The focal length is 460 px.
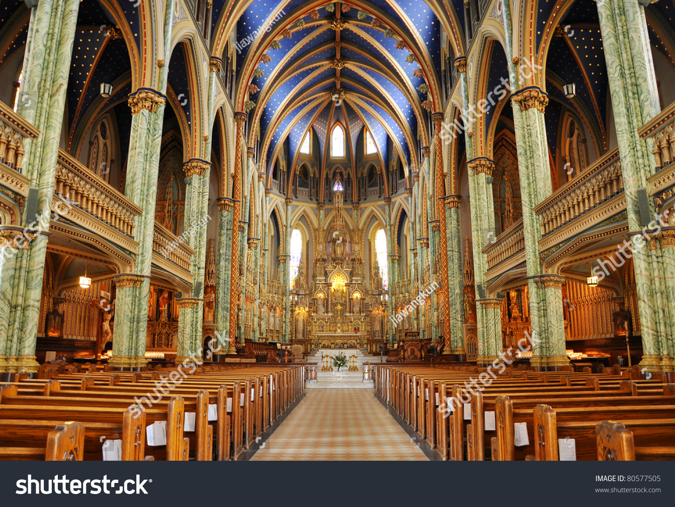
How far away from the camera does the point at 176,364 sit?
1550cm

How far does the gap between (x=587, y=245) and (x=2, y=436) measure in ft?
34.5

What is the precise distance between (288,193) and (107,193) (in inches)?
1104

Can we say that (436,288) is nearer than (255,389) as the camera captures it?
No

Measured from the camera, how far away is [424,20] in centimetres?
2276

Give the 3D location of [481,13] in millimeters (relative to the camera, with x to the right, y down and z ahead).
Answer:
(4979, -8270, 15964)

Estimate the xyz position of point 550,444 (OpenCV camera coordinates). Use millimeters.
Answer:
(1306, 1171, 2841)

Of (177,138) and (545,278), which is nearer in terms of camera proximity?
(545,278)

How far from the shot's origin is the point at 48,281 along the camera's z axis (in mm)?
17291

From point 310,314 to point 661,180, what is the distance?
31948 mm

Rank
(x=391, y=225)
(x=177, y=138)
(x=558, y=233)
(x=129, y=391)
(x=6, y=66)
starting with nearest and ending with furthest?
(x=129, y=391) → (x=558, y=233) → (x=6, y=66) → (x=177, y=138) → (x=391, y=225)

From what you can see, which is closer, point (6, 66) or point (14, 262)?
point (14, 262)

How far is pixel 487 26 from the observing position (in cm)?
1528

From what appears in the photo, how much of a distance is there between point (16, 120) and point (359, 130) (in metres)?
34.6

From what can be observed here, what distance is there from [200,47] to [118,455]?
55.6 ft

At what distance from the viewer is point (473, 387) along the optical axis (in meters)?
5.22

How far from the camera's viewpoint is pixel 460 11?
19027mm

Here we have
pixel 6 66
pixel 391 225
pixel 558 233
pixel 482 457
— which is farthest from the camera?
pixel 391 225

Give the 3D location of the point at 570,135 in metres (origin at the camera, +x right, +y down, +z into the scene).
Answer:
(9.49, -4.80, 18.85)

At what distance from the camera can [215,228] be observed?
2271 cm

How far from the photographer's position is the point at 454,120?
20542mm

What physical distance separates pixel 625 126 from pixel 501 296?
9.21 meters

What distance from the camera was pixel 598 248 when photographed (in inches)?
420
